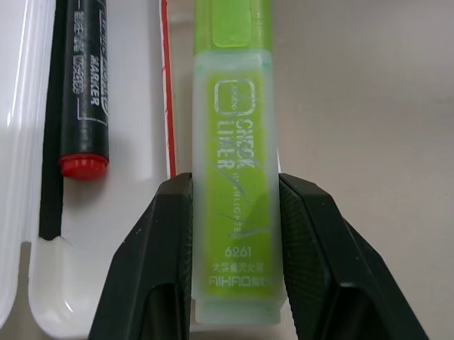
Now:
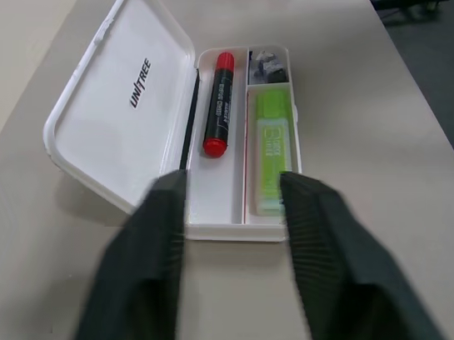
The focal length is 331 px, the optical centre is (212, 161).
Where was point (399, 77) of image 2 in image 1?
out of view
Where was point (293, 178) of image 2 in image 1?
on the gripper
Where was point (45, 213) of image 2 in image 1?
out of view
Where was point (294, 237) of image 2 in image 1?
on the gripper
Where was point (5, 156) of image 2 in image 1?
out of view
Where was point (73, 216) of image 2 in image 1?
out of view
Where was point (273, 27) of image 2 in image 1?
out of view
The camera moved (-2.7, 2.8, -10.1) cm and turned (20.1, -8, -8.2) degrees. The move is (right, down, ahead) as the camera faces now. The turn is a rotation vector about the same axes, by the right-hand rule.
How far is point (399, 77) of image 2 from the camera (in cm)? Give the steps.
In image 1: out of view, so can't triangulate
Depth: about 28.9 cm
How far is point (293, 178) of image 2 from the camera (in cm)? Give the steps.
In image 1: it moves with the camera, so can't triangulate
Depth: about 9.6 cm
